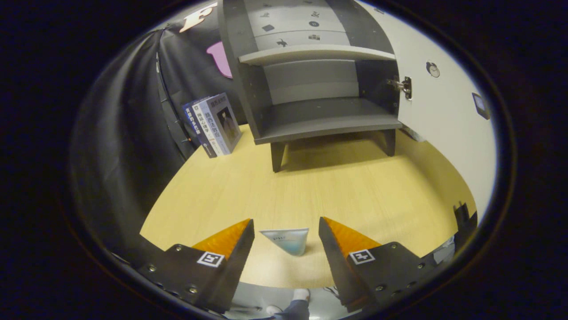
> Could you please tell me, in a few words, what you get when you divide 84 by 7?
It is twelve
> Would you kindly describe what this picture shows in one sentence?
A fisheye view shows a gripper with two orange-tipped fingers around a small pale tube on a light wooden table, with an open grey cabinet and a box behind it.
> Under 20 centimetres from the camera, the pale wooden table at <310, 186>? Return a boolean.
False
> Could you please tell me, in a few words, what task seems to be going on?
Picking up a small tube
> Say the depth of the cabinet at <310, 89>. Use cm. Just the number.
47.6
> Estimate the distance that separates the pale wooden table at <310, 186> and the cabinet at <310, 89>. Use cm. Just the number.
41.5
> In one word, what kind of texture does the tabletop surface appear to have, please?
Woodgrain
